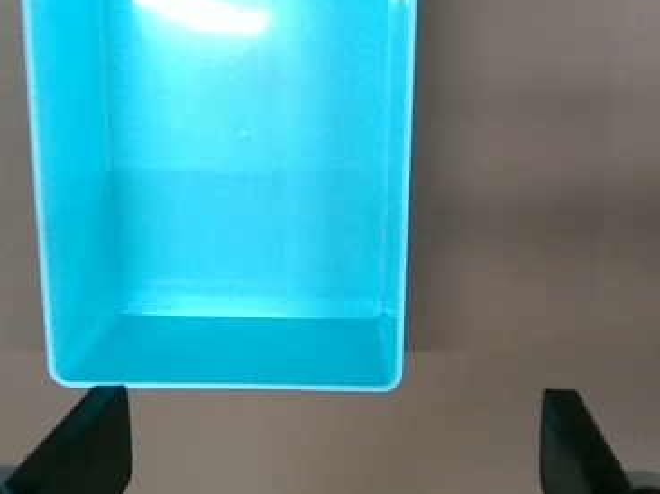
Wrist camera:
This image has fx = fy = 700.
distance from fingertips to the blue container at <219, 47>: 41.4 cm
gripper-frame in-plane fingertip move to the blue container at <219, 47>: left 11.2 cm; up 11.8 cm
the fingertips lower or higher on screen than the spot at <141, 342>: lower
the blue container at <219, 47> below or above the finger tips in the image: above
